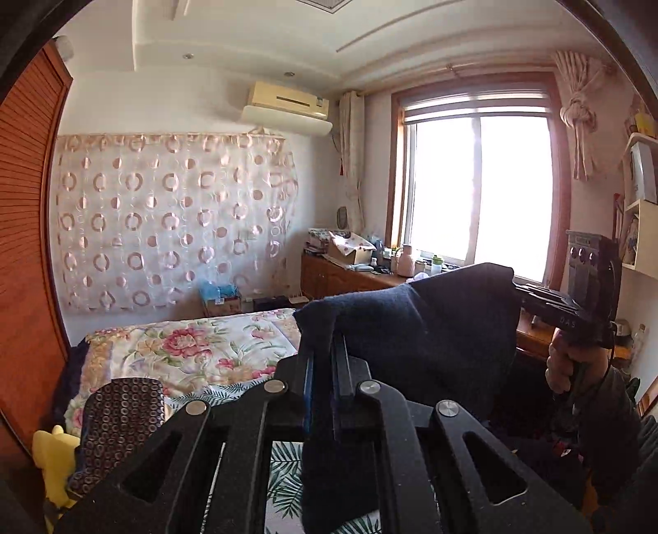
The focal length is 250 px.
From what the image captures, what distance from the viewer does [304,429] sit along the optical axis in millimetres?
67

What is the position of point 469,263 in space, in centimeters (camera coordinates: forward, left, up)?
(164.4, -107.5, 9.8)

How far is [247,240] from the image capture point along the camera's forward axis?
2095 millimetres

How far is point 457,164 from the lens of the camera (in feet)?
5.274

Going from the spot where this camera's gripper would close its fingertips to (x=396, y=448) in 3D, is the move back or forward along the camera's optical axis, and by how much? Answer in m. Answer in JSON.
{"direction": "back", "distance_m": 0.081}

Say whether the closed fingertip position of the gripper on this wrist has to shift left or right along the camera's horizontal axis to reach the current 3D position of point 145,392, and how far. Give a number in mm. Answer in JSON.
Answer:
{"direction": "left", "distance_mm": 351}

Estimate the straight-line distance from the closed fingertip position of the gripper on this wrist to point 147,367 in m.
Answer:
1.104

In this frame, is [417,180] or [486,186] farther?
[417,180]

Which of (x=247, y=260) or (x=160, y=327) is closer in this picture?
(x=160, y=327)

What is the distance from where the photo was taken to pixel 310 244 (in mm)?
2369

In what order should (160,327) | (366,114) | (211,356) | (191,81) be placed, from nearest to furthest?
1. (211,356)
2. (160,327)
3. (191,81)
4. (366,114)

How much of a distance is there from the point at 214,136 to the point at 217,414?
218.5 cm

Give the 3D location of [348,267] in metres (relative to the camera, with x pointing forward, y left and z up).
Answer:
(1.962, -0.201, 0.071)

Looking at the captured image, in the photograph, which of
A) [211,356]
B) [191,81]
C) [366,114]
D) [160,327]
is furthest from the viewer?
[366,114]

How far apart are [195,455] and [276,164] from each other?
2299 mm

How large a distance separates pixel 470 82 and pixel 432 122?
0.525 metres

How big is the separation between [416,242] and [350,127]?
1206 millimetres

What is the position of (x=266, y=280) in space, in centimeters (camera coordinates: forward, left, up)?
(227.0, 51.4, -3.6)

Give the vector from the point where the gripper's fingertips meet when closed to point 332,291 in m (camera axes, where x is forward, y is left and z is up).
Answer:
(1.990, -0.083, -0.088)

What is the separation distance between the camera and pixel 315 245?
2.316 meters

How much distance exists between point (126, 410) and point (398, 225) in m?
2.132

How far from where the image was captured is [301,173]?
87.66 inches

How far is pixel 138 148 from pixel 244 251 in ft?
4.229

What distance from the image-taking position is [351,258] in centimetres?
198.5

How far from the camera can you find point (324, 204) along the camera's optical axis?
2.442m

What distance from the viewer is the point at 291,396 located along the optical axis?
2.96 inches

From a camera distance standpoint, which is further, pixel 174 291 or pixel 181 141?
pixel 174 291
